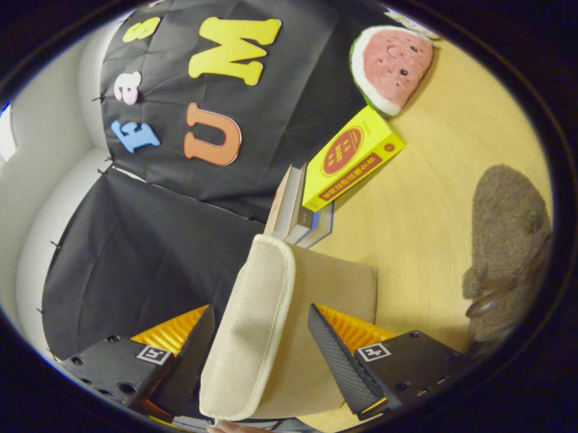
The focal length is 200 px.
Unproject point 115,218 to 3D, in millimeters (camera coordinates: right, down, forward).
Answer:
(-1189, 6, 946)

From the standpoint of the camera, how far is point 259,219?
1.157 meters

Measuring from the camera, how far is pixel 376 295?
0.213 metres

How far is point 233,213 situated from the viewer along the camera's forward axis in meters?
1.154

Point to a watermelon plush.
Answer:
[394, 68]

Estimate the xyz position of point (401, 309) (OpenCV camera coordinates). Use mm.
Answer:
(130, 116, 165)

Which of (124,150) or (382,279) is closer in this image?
(382,279)

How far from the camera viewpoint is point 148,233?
3.213ft

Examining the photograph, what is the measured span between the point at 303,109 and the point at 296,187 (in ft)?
1.164

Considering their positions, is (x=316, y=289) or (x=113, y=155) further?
(x=113, y=155)

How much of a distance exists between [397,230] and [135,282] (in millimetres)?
1220

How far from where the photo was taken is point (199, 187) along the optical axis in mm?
1093

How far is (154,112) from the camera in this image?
2.287 feet

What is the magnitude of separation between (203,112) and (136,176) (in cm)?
95.7

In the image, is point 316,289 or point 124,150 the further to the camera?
point 124,150

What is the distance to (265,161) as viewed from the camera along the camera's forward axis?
855 millimetres

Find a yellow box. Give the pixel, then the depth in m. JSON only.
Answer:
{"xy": [351, 158], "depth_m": 0.354}

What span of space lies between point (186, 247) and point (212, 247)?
0.164 m

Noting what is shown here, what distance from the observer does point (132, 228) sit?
95.9 centimetres
